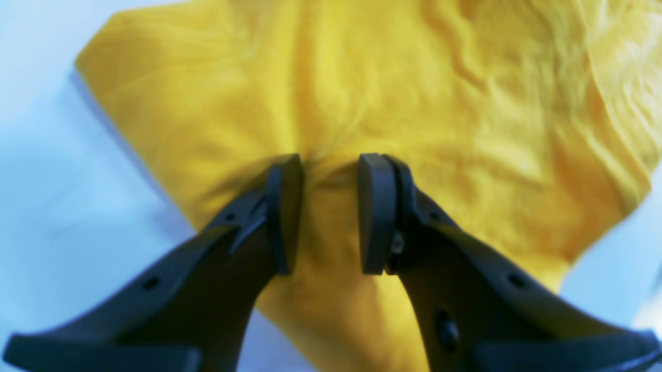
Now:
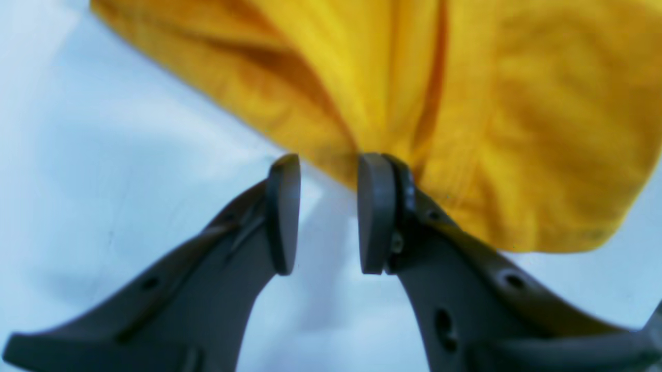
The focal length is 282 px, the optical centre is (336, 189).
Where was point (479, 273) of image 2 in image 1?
on the gripper
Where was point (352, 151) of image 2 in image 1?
[457, 91]
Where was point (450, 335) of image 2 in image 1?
on the gripper
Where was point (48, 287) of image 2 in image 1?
out of view
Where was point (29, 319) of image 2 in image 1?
out of view
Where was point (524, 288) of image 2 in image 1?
on the gripper
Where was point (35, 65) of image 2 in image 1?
out of view
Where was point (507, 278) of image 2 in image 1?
on the gripper
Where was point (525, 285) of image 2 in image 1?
on the gripper
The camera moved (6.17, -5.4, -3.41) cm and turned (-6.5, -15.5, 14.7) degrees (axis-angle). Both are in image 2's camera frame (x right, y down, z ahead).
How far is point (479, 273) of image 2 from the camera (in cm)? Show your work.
Match in image 1: it moves with the camera, so can't triangulate
Estimated depth ≈ 6.2 cm
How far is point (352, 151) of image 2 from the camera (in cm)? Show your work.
Match in image 1: (457, 91)
Lens distortion: small
Without the rotation = (457, 91) rotated by (6.5, 15.5, -14.7) degrees = (529, -12)
Shift in x = 529 − 352 = 177 px
Pixels from centre = 529 − 336 = 193 px
Depth = (focal length × move right − pixels from centre × move ahead) ÷ shift = (282 × 6.17 − 193 × (-3.41)) ÷ 177 = (1739.94 − (-658.13)) ÷ 177 = 2398.07 ÷ 177 = 13.5 cm
